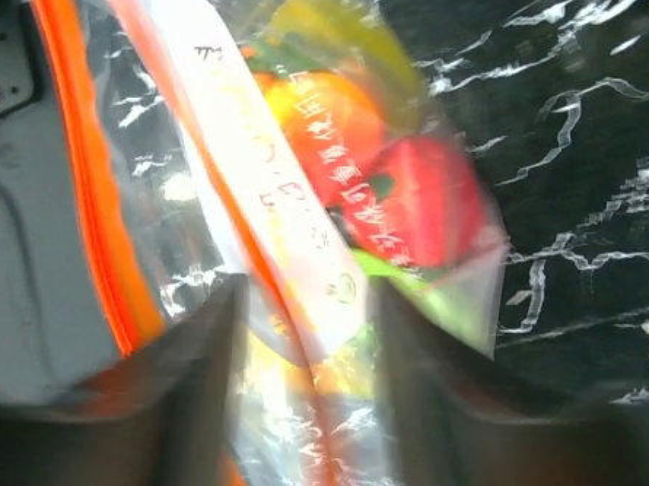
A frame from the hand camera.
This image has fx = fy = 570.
the point at (137,247) vs the point at (197,416) farther: The point at (137,247).
farther of the point at (413,483) and the point at (31,193): The point at (31,193).
the point at (635,111) depth: 28.7 cm.
camera-to-point at (59,197) distance: 37.4 cm.
true distance the point at (59,197) to the point at (137,247): 6.8 cm.
camera depth of the point at (10,167): 38.3 cm.
the point at (10,167) ↔ the point at (31,193) distance: 2.5 cm.
